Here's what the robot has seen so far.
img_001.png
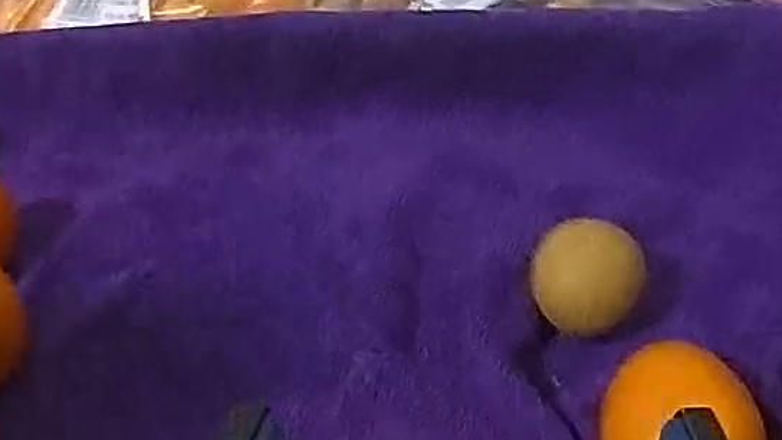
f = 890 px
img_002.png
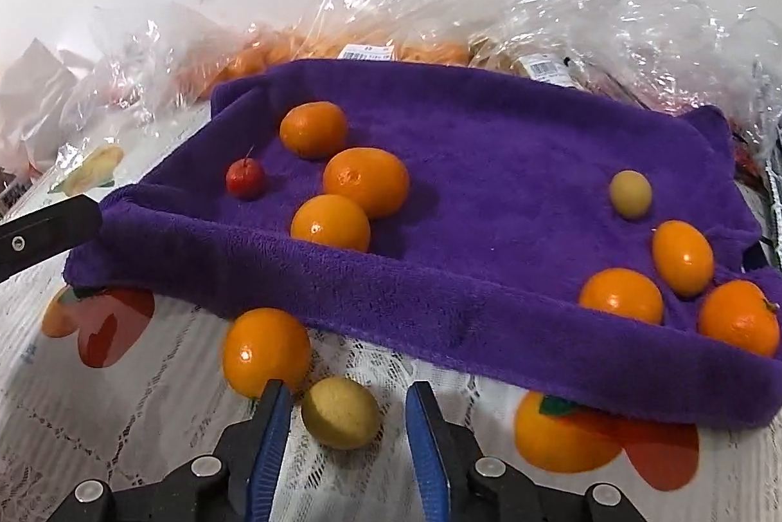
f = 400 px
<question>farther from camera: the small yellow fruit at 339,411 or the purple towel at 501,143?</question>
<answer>The purple towel</answer>
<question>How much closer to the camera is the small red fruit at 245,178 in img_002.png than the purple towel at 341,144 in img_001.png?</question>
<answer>71 millimeters</answer>
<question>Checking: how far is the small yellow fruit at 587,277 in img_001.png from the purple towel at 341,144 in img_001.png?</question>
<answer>Roughly 109 millimeters</answer>
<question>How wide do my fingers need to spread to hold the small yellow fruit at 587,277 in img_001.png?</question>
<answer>Roughly 27 millimeters</answer>
